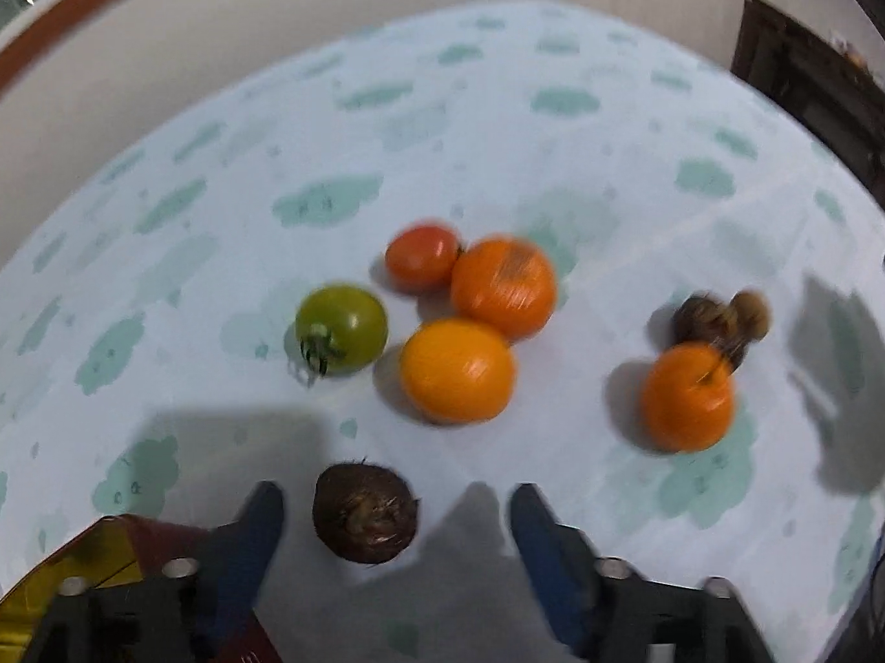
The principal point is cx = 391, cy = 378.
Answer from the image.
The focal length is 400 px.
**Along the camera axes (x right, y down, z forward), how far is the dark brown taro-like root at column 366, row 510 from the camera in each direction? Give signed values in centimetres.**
(-0.9, 4.0, 12.1)

